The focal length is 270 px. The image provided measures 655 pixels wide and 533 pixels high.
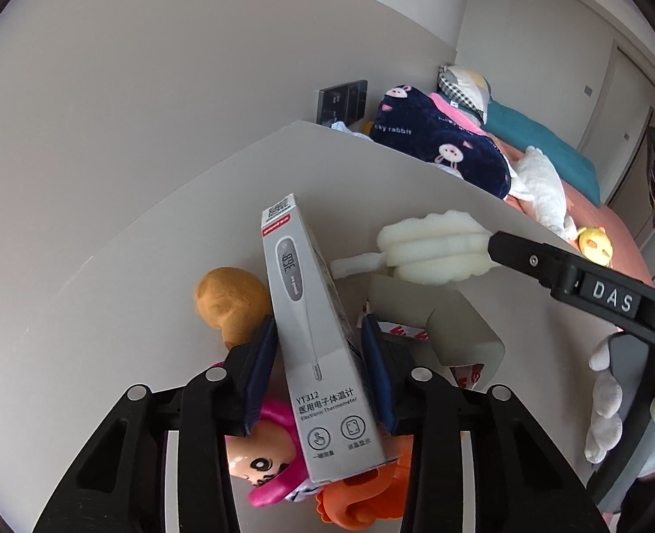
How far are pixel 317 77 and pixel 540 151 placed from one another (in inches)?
46.28

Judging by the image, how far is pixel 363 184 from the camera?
24.4cm

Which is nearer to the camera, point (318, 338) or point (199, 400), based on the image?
point (199, 400)

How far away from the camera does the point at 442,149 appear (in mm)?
416

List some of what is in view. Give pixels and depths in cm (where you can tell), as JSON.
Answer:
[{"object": "orange plastic toy", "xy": [359, 497]}, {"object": "small brown plush", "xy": [227, 300], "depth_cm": 12.1}, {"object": "long grey thermometer box", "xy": [315, 335], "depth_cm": 10.3}, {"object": "pink-haired doll", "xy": [262, 462], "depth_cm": 7.7}]

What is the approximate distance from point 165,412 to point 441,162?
19.36 inches

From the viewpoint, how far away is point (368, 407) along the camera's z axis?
0.08 meters

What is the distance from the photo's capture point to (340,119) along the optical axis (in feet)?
1.38

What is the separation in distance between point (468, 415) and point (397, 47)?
2.434 ft

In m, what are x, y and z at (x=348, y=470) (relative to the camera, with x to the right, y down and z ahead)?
(0.007, 0.063, 0.066)

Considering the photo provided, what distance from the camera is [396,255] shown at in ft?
0.53

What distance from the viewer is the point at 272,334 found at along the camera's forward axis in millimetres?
106

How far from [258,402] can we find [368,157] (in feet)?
0.89

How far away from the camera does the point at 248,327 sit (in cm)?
12.1

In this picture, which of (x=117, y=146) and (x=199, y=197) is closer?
(x=117, y=146)

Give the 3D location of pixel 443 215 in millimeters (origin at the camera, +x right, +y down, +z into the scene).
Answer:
(79, -34, 168)

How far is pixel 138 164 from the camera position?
6.44 inches

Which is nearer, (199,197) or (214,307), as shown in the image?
(214,307)
